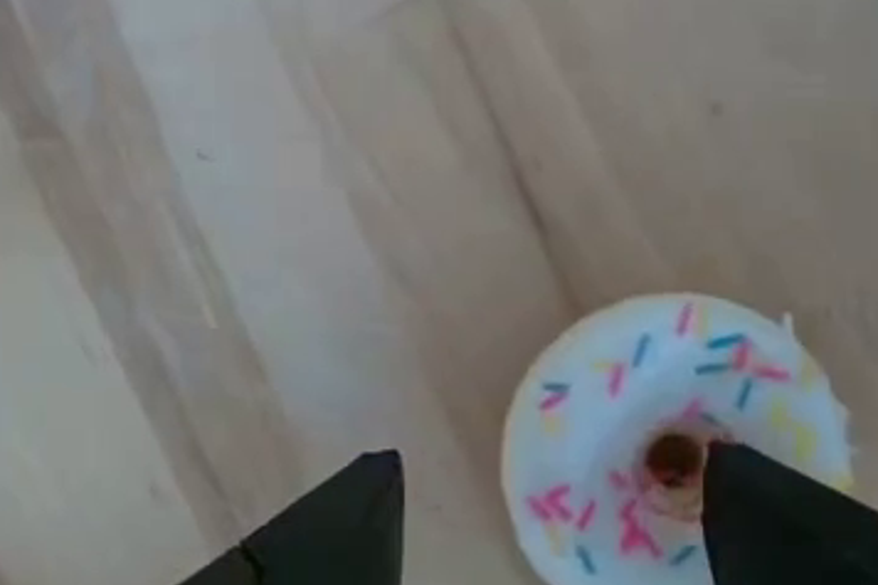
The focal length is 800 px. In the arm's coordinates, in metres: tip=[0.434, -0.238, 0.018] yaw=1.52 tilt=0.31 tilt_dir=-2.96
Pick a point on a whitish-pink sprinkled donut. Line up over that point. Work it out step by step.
Whitish-pink sprinkled donut: at (676, 460)
Where the gripper would land: (545, 454)
Offset right in the image ≈ 0.019 m
Offset up in the image ≈ -0.001 m
Image right, in the arm's axes = (cos(yaw), sin(yaw)) = (cos(1.52), sin(1.52)) = (0.051, 0.999)
Image up, in the arm's axes = (-sin(yaw), cos(yaw)) = (-0.999, 0.051)
Move = offset right × image right + offset up × image up = 0.019 × (0.051, 0.999) + (-0.001) × (-0.999, 0.051) = (0.002, 0.019) m
New position = tip + move = (0.434, -0.238) + (0.002, 0.019) = (0.436, -0.219) m
Length of the move = √(0.002² + 0.019²) = 0.019 m
Lined up to begin with (within 0.02 m)? 0.019 < 0.02, so yes
